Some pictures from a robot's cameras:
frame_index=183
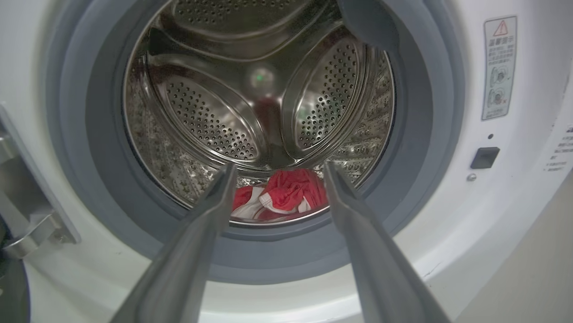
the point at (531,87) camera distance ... 17 centimeters.
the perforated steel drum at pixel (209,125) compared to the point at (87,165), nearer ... The point at (87,165).
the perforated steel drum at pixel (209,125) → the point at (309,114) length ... 26 centimeters.
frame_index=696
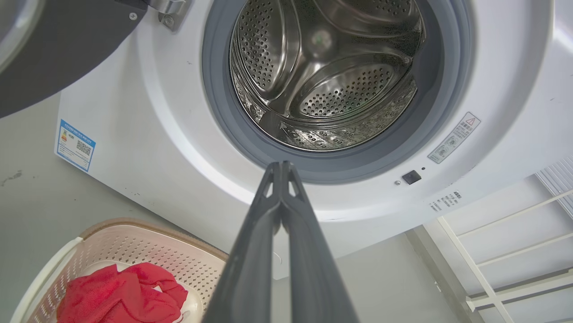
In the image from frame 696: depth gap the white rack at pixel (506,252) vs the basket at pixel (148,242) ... 135 centimeters.
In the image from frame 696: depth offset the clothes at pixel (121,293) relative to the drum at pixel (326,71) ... -34 centimeters.
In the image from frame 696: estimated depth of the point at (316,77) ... 65 centimeters.
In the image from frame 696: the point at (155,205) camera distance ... 48 centimeters.
